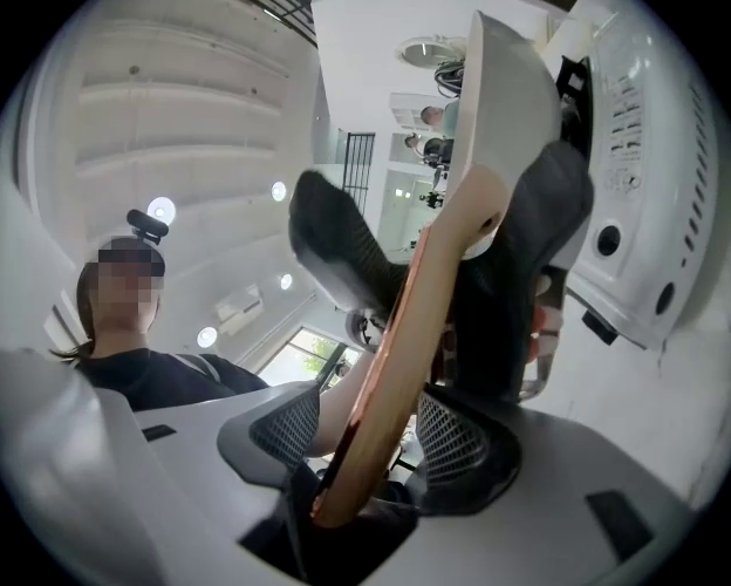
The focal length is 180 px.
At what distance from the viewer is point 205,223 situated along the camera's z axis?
336.8cm

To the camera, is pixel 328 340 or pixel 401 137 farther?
pixel 328 340

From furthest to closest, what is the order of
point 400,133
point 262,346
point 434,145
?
point 262,346, point 400,133, point 434,145

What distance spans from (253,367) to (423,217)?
706.2cm

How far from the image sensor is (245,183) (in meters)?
4.007

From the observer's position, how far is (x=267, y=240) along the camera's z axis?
5089 mm

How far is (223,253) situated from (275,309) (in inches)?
96.35

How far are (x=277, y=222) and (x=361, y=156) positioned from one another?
3.305 m

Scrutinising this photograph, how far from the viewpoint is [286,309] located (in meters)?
5.988

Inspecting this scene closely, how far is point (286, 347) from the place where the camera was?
18.123 feet

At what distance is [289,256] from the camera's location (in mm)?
5910

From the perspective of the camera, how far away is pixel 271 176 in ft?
15.139

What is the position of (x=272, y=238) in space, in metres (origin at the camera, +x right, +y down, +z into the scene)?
(-3.012, -1.772, 5.225)

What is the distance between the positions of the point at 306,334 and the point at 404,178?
604.3 centimetres

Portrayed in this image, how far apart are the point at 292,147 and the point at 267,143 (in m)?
0.773

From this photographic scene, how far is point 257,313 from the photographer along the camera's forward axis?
16.297ft

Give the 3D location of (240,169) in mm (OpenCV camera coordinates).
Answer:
(-3472, -3464, 3742)

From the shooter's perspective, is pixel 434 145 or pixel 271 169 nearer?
pixel 434 145

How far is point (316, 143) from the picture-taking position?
4.477 meters

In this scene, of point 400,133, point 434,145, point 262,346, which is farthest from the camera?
point 262,346

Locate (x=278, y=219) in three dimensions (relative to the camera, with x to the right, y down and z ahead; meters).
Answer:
(-2.869, -2.420, 5.254)

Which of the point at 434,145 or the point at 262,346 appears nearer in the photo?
the point at 434,145

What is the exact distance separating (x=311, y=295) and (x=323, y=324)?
141.4cm
